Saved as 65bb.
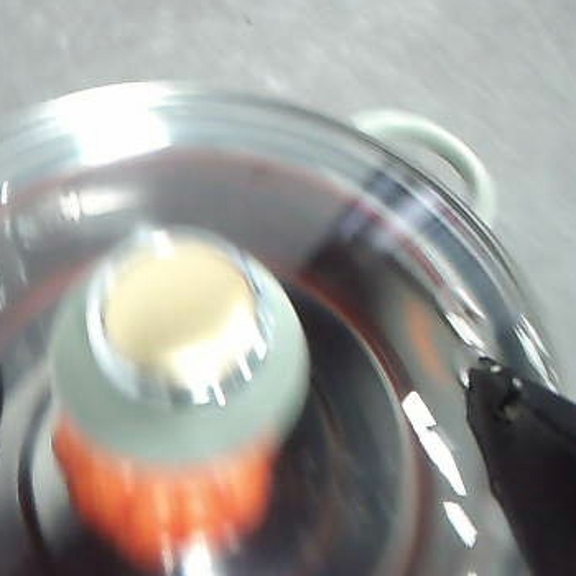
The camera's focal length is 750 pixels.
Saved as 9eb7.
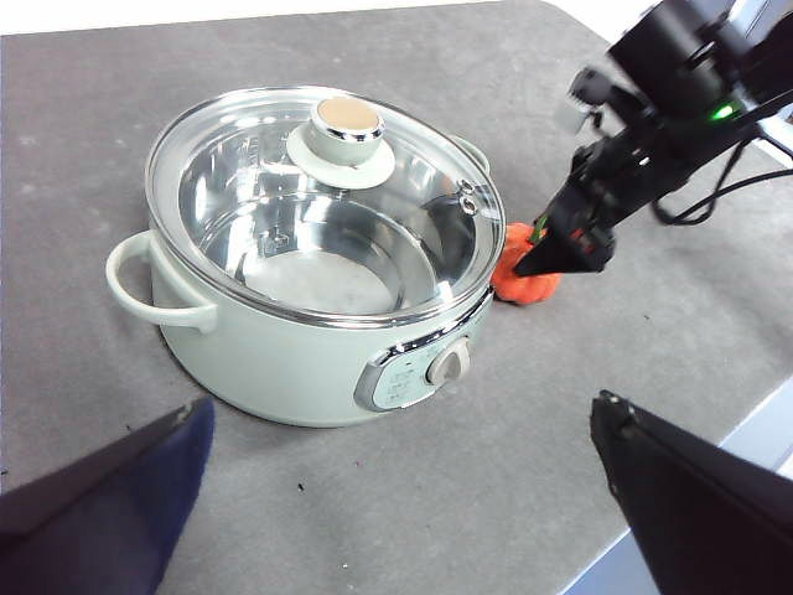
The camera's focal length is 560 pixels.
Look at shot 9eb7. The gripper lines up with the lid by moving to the left.
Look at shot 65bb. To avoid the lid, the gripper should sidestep left.
